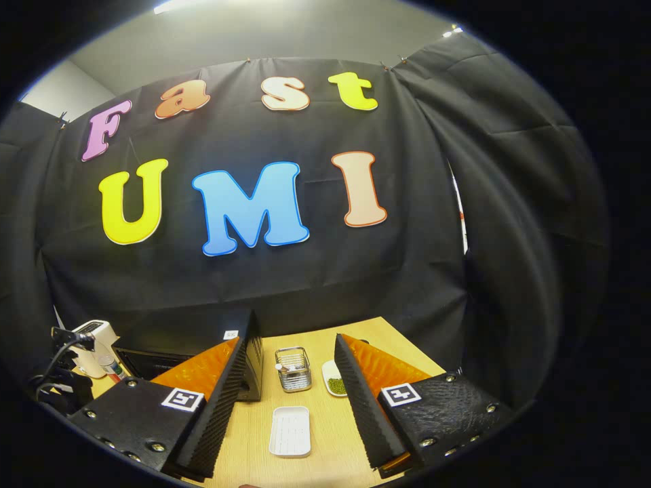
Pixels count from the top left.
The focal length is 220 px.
What distance is the surface at 313,377 from the camera at? Answer in m. A rough figure will do. Leave out the unit. 0.44
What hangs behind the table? A large black cloth hangs behind the table.
distance camera the basket at 293,369
Answer in m. A rough figure will do. Leave out the unit. 0.43
what is distance of the surface at 190,264 to the camera
Answer in m. A rough figure will do. Leave out the unit. 0.59
Range to the surface at 106,203? Answer in m. A rough figure will do. Leave out the unit. 0.45
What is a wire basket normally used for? It is normally used for holding or draining things.
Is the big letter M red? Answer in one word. No
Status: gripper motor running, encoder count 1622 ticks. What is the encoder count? The encoder count is 1622 ticks.
